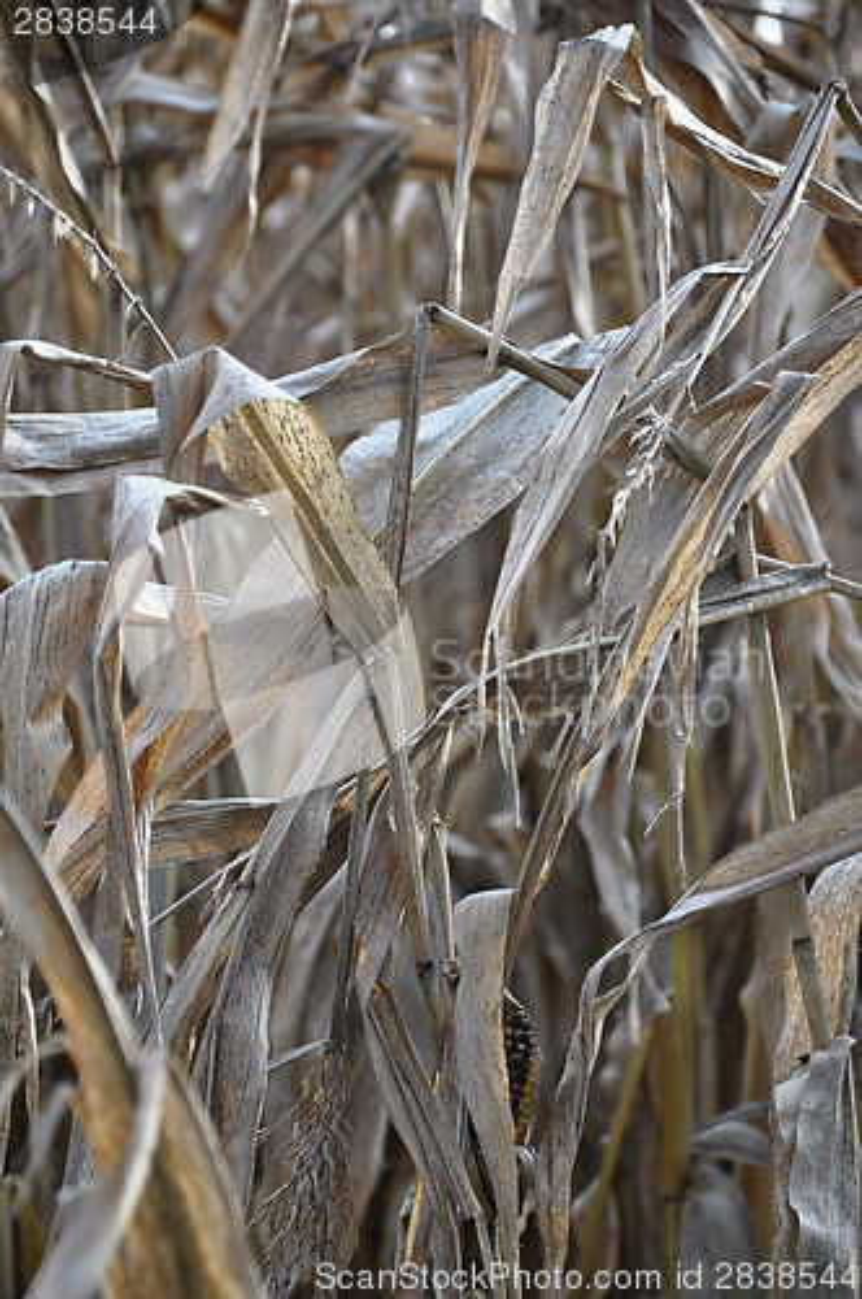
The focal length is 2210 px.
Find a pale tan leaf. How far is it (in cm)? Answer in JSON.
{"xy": [486, 1050], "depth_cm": 141.2}
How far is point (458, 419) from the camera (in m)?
1.484
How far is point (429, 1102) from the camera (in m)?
1.393
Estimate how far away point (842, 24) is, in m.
2.220
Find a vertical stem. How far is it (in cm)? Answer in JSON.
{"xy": [782, 788], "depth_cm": 151.8}
